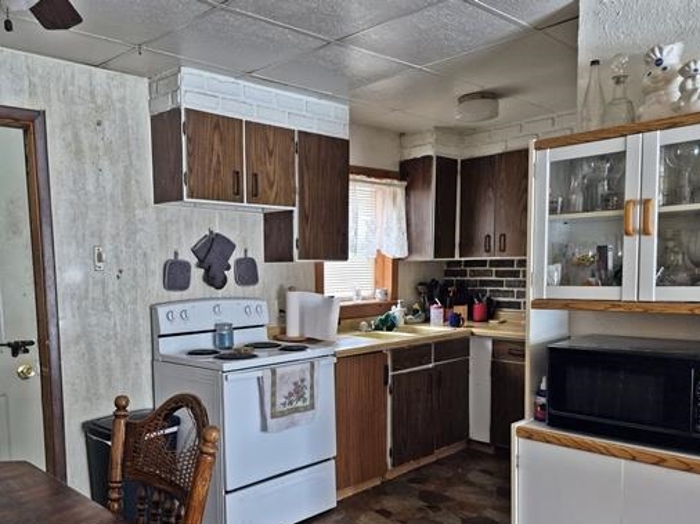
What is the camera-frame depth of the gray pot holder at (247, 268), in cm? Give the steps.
Opposite edges: (244, 249), (247, 287)
Actual span across the view ≈ 23.3 cm
Apparent span = √((247 - 244)² + (287 - 249)²) = 38 px
Focal length ≈ 590 px
Depth = focal length × actual span / apparent span = 590 × 23.3 / 38 = 361.8 cm
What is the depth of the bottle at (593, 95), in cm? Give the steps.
Opposite edges: (598, 59), (588, 130)
Actual span across the view ≈ 25.0 cm
Apparent span = √((598 - 588)² + (130 - 59)²) = 72 px
Depth = focal length × actual span / apparent span = 590 × 25.0 / 72 = 204.9 cm
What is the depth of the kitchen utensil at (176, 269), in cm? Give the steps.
Opposite edges: (175, 250), (175, 292)
Actual span across the view ≈ 23.4 cm
Apparent span = 292 - 250 = 42 px
Depth = focal length × actual span / apparent span = 590 × 23.4 / 42 = 328.7 cm
